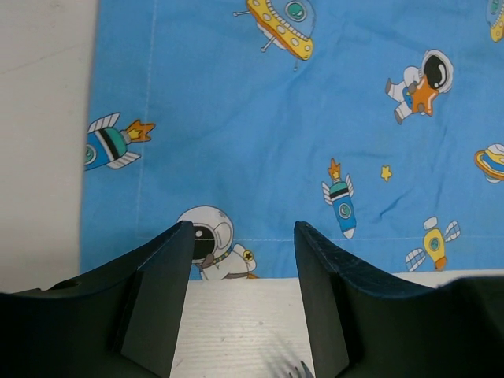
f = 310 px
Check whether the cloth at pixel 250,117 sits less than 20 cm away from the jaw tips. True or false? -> true
